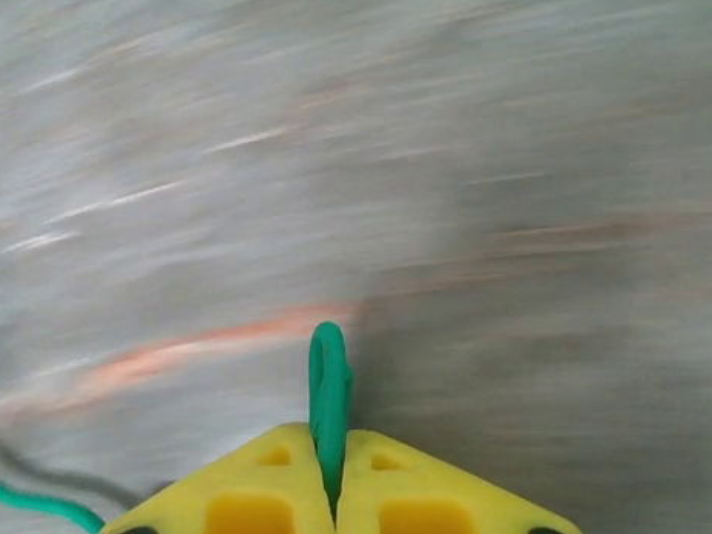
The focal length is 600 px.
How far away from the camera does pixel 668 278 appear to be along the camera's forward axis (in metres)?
0.087

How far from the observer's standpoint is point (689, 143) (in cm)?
8.4

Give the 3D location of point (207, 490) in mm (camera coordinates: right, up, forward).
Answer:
(-18, -27, 73)

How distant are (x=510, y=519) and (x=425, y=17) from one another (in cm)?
7.1

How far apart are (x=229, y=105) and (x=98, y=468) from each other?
2.90 inches

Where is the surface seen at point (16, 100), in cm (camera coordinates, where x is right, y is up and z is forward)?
(-6.7, 3.3, 11.4)

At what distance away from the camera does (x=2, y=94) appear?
11.5cm

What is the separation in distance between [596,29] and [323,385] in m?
0.066

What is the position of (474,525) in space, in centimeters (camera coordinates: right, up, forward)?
(1.3, -2.9, 6.9)

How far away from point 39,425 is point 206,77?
0.076 meters

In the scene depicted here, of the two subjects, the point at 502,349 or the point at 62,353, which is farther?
the point at 62,353

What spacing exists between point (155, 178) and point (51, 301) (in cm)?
3.4

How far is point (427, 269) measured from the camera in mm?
96

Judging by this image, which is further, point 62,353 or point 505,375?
point 62,353

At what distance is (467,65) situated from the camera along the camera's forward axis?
9.1 cm

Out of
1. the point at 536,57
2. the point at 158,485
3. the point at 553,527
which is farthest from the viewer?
the point at 158,485

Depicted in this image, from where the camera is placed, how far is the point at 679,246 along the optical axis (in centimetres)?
8.6

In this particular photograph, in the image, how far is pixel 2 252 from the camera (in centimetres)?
11.8

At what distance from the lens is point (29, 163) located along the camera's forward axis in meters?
0.114

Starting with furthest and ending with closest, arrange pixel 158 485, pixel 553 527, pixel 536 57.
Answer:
pixel 158 485 → pixel 536 57 → pixel 553 527

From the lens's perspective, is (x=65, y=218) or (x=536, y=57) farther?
(x=65, y=218)

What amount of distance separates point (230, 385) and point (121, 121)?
0.052m

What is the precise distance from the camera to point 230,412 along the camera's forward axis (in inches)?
4.22
